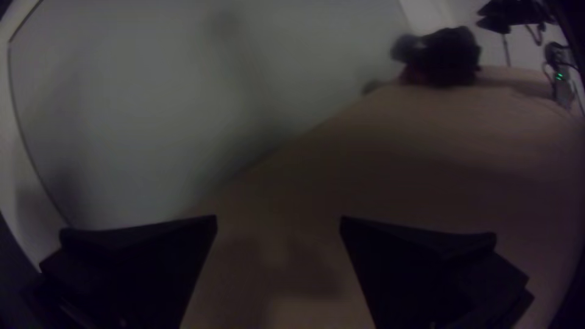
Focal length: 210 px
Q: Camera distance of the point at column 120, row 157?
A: 545 mm
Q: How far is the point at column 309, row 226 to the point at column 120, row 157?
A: 622 mm
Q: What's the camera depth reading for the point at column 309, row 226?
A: 288 mm
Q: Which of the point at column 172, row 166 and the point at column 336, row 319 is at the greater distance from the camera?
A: the point at column 172, row 166
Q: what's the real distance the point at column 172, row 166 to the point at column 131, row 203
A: 207 mm
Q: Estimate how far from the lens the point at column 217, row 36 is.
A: 564 mm
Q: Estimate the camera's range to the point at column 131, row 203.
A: 585 mm
